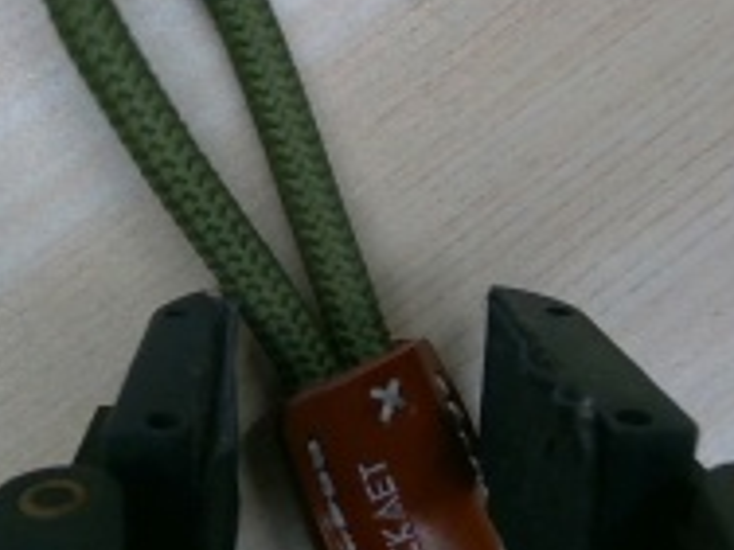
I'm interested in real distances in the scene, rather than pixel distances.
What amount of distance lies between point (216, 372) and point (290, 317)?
0.027 metres

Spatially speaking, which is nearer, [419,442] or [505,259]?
[419,442]

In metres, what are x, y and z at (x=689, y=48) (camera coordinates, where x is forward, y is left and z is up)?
(0.120, -0.043, 0.031)

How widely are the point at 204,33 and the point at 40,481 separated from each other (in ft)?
0.207

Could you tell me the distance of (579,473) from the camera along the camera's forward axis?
0.070m

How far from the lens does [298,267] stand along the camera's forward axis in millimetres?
110

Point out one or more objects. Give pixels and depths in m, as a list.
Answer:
- keychain (404,512): 0.096 m

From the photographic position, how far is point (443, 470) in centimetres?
9.3

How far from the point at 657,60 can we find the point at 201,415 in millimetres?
83

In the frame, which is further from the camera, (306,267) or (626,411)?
(306,267)

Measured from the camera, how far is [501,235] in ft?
0.380

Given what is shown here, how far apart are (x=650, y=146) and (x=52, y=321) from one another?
8.3cm

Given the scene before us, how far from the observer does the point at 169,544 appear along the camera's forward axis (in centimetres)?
6.8

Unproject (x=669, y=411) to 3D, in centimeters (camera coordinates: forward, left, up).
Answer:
(7.0, -2.4, -1.1)

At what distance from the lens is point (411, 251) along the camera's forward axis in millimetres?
113

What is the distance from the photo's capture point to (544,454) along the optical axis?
76mm

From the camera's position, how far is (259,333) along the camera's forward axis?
0.106 m

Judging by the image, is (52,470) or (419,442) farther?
(419,442)
